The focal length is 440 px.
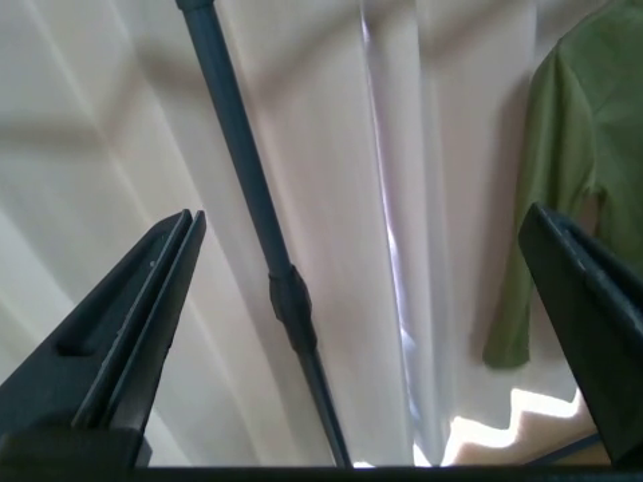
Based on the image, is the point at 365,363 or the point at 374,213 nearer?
the point at 374,213

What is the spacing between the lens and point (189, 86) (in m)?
0.40

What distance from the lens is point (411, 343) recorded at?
694 mm

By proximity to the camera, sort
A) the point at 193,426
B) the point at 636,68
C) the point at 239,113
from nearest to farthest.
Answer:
the point at 239,113 → the point at 636,68 → the point at 193,426

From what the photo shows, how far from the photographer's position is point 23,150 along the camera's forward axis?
38.8 cm

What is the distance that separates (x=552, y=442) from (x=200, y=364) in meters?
0.83

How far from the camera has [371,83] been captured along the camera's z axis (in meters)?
0.43

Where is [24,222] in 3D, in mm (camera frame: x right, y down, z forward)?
(-280, -17, 412)

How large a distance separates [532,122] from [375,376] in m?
0.48

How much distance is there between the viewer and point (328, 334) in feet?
2.28

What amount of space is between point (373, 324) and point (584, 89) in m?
0.41

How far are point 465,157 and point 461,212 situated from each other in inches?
3.34

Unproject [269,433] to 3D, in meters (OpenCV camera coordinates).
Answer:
(-0.095, 0.352, 0.798)

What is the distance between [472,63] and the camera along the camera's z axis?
48.3 centimetres

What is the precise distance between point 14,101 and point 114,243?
16.3 centimetres

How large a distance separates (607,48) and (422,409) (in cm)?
65.9

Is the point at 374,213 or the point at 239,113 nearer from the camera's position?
the point at 239,113

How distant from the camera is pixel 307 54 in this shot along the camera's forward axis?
414 mm

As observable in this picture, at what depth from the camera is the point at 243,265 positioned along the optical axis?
0.53 m

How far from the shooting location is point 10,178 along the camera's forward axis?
391 mm

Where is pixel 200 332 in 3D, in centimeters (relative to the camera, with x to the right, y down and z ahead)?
(-16.9, 12.7, 60.7)

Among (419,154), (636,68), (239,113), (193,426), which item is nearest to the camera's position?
(239,113)

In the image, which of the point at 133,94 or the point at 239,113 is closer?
the point at 239,113
